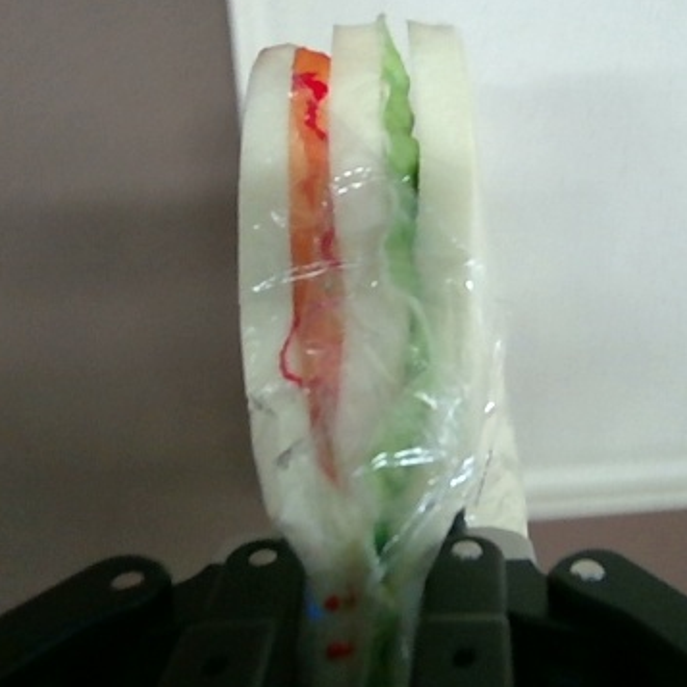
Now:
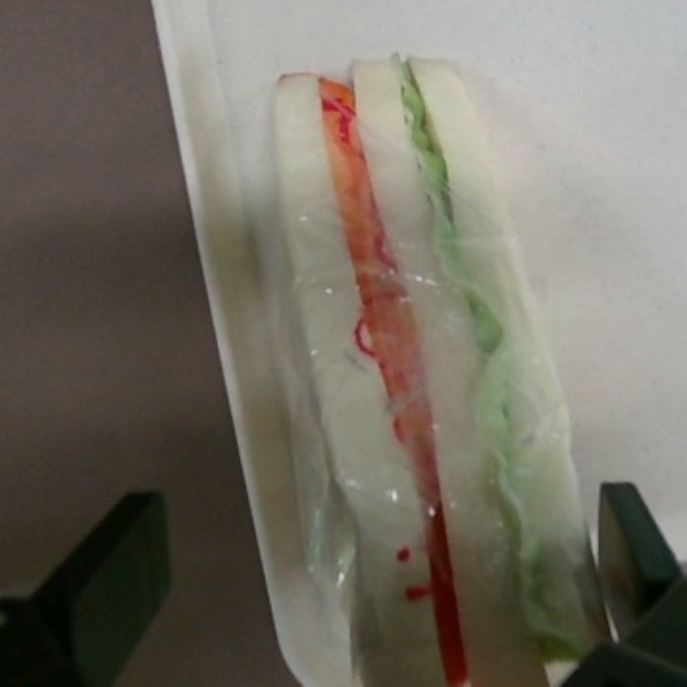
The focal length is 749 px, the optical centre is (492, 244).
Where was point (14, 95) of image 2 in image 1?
out of view
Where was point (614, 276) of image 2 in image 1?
[572, 172]
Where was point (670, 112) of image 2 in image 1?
[625, 44]
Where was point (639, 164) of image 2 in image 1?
[598, 83]
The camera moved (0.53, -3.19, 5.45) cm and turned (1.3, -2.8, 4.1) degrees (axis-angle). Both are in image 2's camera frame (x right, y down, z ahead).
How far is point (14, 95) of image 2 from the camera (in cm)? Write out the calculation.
In image 1: out of view, so can't triangulate
Estimated depth ≈ 20.5 cm
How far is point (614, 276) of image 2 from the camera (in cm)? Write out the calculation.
In image 1: (572, 172)
Lens distortion: small
With the camera's turn undone = (572, 172) rotated by (-1.3, 2.8, -4.1) degrees = (604, 182)
Disparity in y = 182 - 276 = -94 px
Pixels from centre = 182 - 244 = -62 px
Depth = (focal length * move down - pixels from centre * move ahead) / disparity = (749 * (-3.19) - (-62) * 5.45) / (-94) = (-2389.31 - (-337.9)) / (-94) = -2051.41 / (-94) = 21.8 cm
